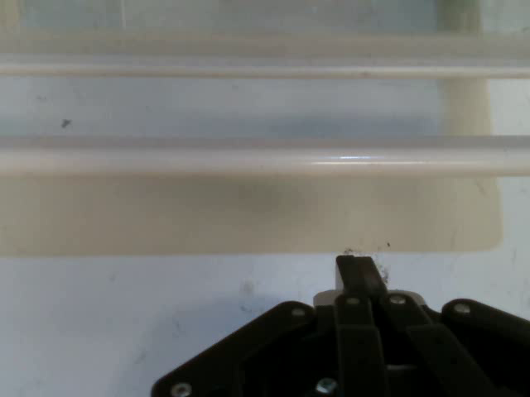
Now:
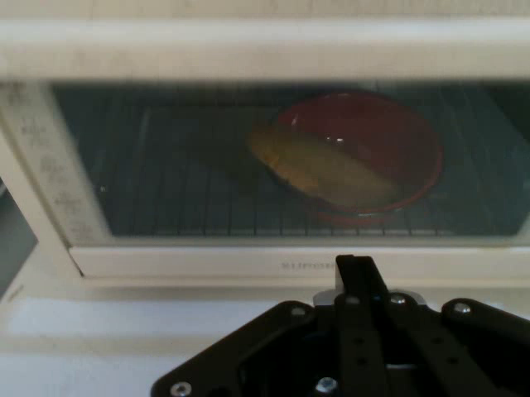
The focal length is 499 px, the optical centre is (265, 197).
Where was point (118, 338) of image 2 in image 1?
out of view
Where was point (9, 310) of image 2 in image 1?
out of view
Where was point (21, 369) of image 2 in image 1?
out of view
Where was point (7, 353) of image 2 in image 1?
out of view
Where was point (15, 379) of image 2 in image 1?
out of view
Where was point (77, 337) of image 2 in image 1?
out of view
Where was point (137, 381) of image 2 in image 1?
[69, 27]
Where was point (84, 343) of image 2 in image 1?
out of view
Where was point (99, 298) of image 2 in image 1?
out of view
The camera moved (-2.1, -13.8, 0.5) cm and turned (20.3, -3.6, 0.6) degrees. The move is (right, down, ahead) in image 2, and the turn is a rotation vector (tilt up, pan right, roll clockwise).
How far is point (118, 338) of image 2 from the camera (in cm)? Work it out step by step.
Same point in image 1: out of view, so can't triangulate
Estimated depth ≈ 44.4 cm
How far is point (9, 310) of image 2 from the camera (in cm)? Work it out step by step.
Same point in image 1: out of view, so can't triangulate
Estimated depth ≈ 46.4 cm
